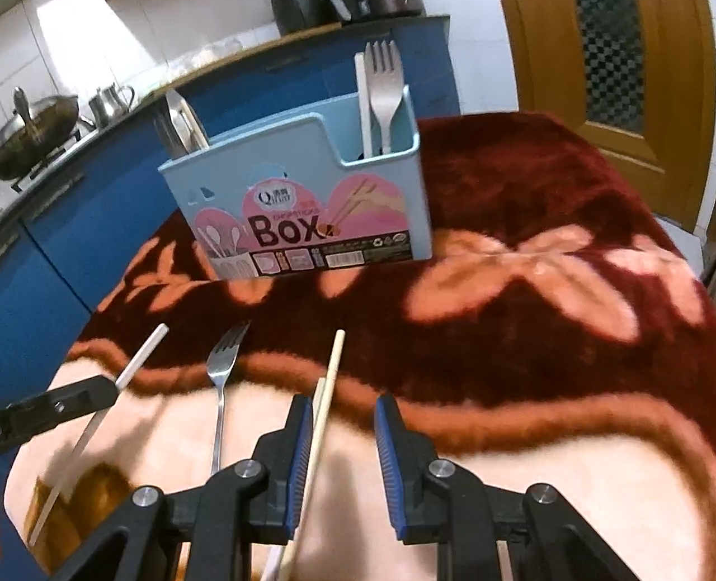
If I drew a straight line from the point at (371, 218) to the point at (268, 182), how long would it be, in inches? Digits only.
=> 2.8
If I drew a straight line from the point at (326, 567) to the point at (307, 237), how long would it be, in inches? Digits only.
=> 7.8
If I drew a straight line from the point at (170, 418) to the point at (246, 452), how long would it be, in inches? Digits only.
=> 2.7
